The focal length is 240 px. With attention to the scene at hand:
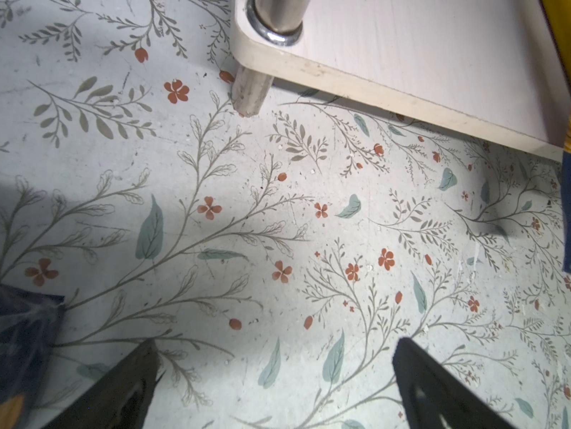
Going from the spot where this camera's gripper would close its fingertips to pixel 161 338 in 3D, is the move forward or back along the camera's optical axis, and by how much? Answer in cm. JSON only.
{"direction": "forward", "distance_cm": 3.2}

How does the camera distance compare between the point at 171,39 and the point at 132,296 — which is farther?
the point at 171,39

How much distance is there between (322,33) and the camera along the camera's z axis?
0.442 ft

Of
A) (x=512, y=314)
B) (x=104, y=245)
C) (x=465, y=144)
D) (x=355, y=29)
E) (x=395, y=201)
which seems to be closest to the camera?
(x=104, y=245)

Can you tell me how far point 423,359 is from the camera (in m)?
0.081

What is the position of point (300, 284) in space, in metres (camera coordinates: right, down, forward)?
(0.010, 0.045, 0.166)

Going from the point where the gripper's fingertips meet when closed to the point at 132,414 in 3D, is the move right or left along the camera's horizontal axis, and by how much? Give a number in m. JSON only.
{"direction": "left", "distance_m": 0.048}

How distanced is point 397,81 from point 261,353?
177 millimetres

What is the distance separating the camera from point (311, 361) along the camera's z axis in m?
0.157

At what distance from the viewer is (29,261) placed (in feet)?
0.369

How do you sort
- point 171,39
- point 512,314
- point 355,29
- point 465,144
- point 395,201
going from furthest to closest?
point 465,144 → point 512,314 → point 395,201 → point 171,39 → point 355,29

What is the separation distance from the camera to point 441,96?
166 millimetres

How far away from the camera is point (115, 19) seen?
15.5 cm

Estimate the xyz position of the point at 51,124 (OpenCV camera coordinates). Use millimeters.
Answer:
(-131, -47, 128)

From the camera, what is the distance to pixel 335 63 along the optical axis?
0.133m

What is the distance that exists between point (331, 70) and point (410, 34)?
8.1 centimetres

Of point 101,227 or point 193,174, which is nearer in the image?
point 101,227

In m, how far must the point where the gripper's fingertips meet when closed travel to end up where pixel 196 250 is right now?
0.076

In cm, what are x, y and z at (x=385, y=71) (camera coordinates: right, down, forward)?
(6.0, -8.1, 14.9)

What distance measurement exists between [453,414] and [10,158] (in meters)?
0.209

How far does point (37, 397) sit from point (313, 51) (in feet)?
0.674

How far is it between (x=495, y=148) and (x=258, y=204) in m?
0.316

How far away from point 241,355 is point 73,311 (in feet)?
0.295

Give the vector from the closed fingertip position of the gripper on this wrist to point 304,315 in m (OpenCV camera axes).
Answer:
(0.016, 0.013, 0.067)

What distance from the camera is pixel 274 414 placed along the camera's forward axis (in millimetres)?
142

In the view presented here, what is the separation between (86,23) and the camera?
0.481ft

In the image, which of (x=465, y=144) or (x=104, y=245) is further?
(x=465, y=144)
